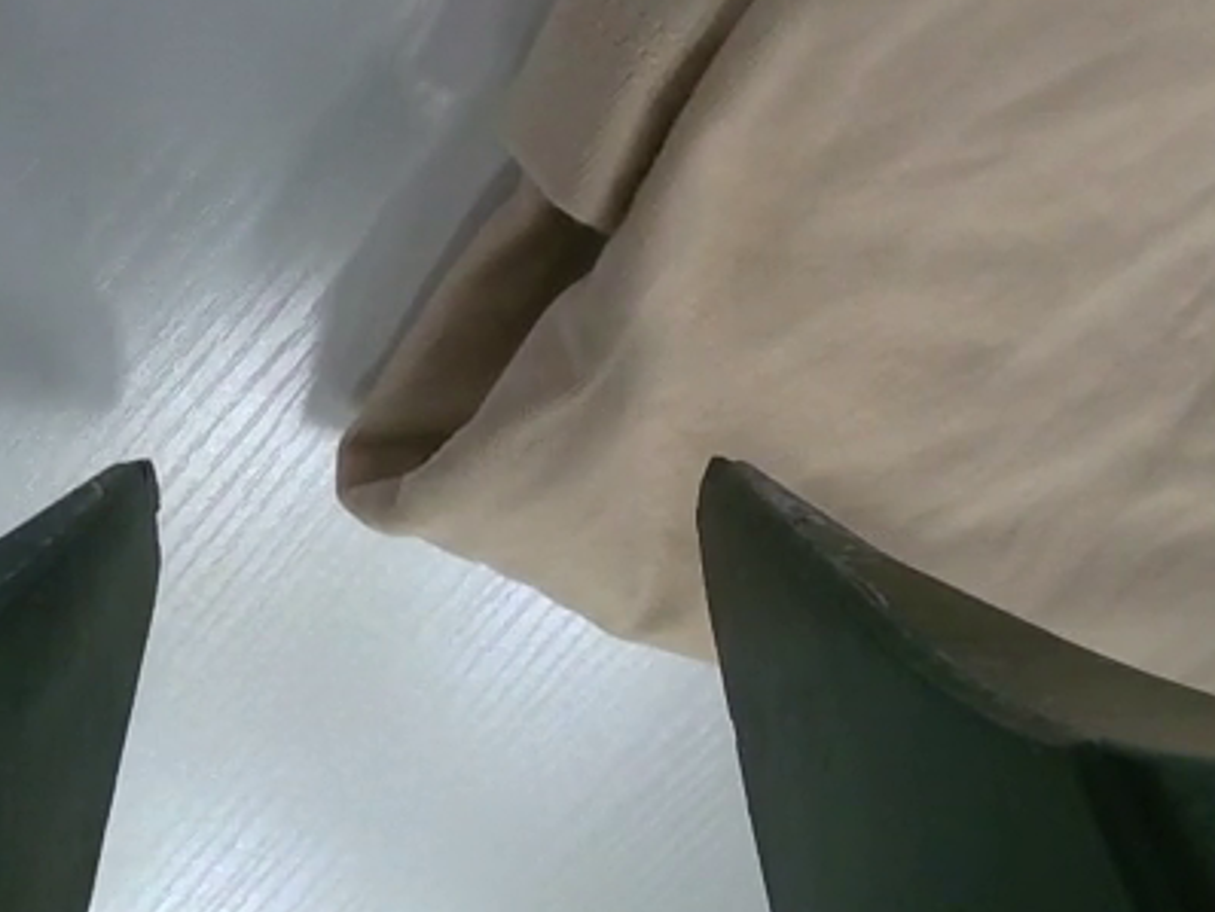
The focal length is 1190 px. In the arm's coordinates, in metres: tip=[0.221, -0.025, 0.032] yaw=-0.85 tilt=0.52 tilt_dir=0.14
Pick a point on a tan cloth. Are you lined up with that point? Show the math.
Tan cloth: at (963, 105)
Spot straight below the gripper: (405, 449)
Offset right in the picture ~ 0.072 m
Offset up in the picture ~ 0.042 m
Picture right, in the arm's axes = (cos(yaw), sin(yaw)) = (cos(-0.85), sin(-0.85)) = (0.660, -0.751)
Picture up, in the arm's axes = (-sin(yaw), cos(yaw)) = (0.751, 0.660)
Move = offset right * picture right + offset up * picture up = 0.072 * (0.660, -0.751) + 0.042 * (0.751, 0.660) = (0.079, -0.026) m
Target = tip + move = (0.221, -0.025) + (0.079, -0.026) = (0.300, -0.051) m
Distance to move = sqrt(0.079**2 + (-0.026)**2) = 0.083 m
Lined up (within 0.02 m)? 0.083 >= 0.02, so no
